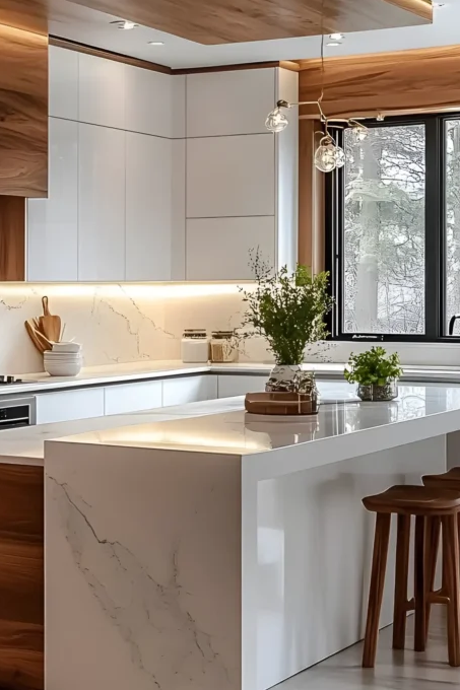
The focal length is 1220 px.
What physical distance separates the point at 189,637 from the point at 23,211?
3401 millimetres

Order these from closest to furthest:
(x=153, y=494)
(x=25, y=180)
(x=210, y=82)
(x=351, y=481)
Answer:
(x=153, y=494), (x=351, y=481), (x=25, y=180), (x=210, y=82)

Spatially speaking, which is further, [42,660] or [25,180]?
[25,180]

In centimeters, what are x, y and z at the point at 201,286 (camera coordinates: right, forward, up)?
(-18, 767, 37)

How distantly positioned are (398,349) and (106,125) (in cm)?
215

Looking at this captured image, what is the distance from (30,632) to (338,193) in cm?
450

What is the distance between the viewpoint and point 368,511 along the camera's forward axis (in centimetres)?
478

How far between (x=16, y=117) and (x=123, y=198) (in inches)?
46.8

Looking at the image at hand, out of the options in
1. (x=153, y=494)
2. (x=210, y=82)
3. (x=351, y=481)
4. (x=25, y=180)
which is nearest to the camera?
(x=153, y=494)

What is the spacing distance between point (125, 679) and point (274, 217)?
412cm

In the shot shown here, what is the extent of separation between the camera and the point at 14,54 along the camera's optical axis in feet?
19.0

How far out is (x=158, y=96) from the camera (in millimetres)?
7167

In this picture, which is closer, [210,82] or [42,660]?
[42,660]

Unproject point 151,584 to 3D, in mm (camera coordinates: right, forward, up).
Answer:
(-210, 3295, -645)

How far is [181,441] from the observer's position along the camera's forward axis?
3.40m

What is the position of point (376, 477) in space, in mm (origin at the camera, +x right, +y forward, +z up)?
(579, 4855, -525)

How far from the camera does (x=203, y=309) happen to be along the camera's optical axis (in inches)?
302

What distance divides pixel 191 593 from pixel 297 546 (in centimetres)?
107

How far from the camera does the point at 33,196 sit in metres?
5.98

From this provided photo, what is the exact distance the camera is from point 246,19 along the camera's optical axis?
5.52 metres

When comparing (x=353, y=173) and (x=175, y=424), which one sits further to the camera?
(x=353, y=173)

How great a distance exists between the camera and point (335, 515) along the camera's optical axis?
14.8ft

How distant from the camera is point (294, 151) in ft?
24.0
